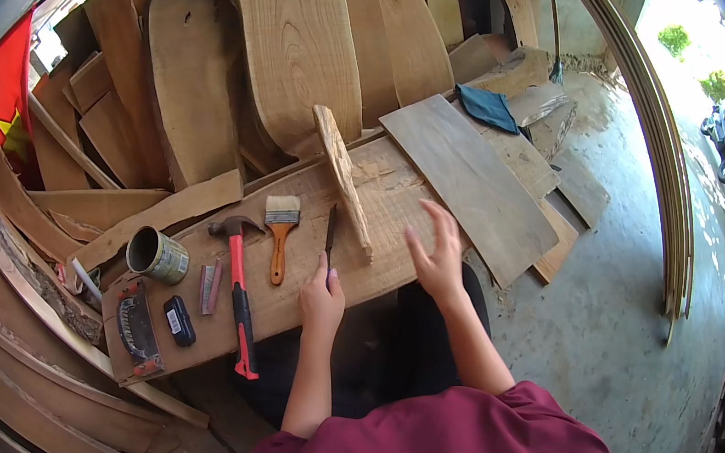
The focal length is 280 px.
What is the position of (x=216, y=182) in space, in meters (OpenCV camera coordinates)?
(-0.351, -0.109, 0.612)

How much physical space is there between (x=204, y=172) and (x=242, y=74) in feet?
0.872

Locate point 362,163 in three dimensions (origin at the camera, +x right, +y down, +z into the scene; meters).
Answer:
(0.001, -0.141, 0.627)

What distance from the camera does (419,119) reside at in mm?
652

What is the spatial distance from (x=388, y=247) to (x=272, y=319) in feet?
0.872

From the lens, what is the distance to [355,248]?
54.5cm

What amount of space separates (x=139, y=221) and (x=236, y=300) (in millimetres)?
398

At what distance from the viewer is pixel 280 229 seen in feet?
1.836

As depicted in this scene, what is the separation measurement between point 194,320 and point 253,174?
15.78 inches

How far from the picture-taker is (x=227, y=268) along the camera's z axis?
537 mm

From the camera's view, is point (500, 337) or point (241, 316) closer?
point (241, 316)

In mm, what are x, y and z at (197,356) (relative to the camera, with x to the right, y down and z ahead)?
(-337, 266, 463)

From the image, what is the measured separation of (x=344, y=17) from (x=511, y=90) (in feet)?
2.007

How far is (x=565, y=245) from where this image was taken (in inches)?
32.67

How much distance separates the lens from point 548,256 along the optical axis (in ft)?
2.668

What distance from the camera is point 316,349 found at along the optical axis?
0.412 meters

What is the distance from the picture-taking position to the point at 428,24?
693 mm

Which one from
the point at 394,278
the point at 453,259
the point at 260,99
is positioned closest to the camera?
the point at 453,259

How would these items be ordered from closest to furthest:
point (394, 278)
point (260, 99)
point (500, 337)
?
point (394, 278), point (260, 99), point (500, 337)

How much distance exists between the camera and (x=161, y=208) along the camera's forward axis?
0.590 m

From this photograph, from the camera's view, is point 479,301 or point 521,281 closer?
point 479,301

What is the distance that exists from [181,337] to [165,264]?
15.6 centimetres

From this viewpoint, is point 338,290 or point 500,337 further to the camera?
point 500,337
